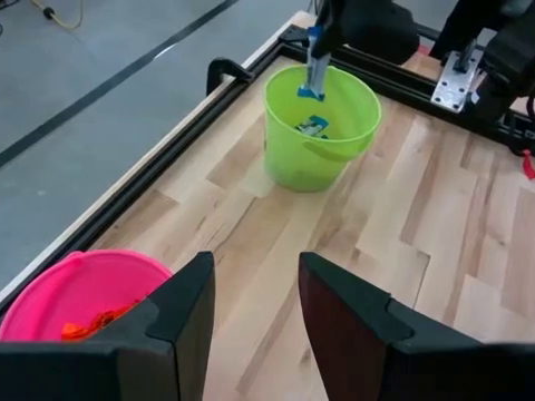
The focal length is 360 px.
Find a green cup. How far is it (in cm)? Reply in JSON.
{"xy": [307, 159], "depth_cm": 43.3}
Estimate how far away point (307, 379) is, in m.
0.363
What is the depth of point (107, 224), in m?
0.447
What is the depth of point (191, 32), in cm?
226.7
